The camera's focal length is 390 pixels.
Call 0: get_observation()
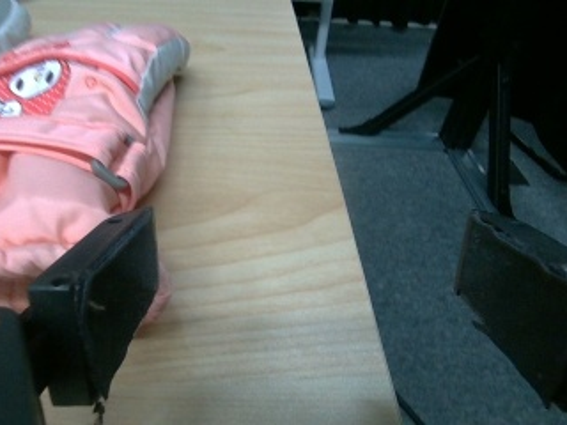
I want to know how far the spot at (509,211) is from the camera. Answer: 43.1 inches
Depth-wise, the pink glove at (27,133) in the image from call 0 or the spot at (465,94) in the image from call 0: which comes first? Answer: the pink glove at (27,133) in the image from call 0
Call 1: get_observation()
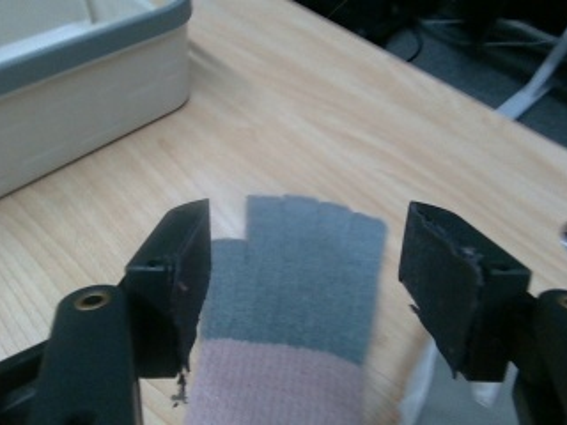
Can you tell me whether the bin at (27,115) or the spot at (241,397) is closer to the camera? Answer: the spot at (241,397)
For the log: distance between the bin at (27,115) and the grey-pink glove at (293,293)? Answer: 7.4 inches
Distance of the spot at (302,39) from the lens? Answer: 15.8 inches
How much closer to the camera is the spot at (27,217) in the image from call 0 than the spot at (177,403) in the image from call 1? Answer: 3.3 inches
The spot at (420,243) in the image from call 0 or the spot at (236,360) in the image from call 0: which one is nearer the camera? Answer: the spot at (236,360) in the image from call 0
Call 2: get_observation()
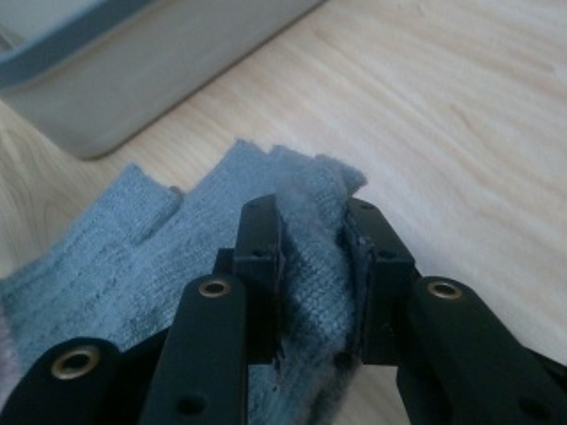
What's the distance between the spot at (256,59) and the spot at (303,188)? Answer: 8.0 inches
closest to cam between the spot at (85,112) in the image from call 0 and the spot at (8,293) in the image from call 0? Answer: the spot at (8,293) in the image from call 0
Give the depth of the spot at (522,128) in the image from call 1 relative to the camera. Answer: 13.5 inches
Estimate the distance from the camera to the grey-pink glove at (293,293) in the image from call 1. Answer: 8.5 inches
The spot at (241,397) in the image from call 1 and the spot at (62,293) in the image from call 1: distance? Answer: 4.7 inches
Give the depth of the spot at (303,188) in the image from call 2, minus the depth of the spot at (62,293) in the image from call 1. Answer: -4.3 inches
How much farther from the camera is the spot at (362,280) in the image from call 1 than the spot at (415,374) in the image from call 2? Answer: 6.2 inches
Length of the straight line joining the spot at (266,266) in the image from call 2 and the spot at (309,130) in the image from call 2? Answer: 6.8 inches
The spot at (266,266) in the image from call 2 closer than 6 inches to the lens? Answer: yes
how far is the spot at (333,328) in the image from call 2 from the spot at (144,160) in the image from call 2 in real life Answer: 8.1 inches
